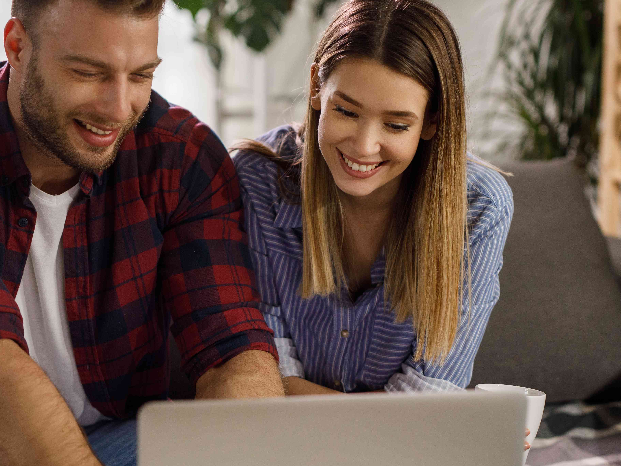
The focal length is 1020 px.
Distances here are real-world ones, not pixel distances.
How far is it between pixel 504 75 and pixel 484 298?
1871 millimetres

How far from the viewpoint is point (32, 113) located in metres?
1.33

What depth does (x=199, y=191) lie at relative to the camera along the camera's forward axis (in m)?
1.45

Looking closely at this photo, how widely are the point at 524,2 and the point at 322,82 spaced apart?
250 centimetres

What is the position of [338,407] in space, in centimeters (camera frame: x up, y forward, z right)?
(-13, 78, 2)

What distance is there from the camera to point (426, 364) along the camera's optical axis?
4.78ft

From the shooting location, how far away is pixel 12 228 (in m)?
1.35

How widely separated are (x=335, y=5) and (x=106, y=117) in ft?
9.25

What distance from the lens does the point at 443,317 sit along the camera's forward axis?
142 cm

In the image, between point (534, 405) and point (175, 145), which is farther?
point (175, 145)

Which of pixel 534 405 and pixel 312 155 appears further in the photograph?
pixel 312 155

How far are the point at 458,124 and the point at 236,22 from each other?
7.79ft

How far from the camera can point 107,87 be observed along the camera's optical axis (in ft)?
4.26

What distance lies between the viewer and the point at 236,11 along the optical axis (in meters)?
3.68

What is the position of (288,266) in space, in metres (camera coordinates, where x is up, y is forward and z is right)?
(-0.05, 1.51, -0.03)

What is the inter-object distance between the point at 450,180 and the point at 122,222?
0.45m

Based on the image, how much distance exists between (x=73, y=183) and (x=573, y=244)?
97 cm

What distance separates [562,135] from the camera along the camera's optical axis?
10.4 feet

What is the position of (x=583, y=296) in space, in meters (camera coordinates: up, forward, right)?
(-0.12, 1.87, 0.50)

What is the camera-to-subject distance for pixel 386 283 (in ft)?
4.78
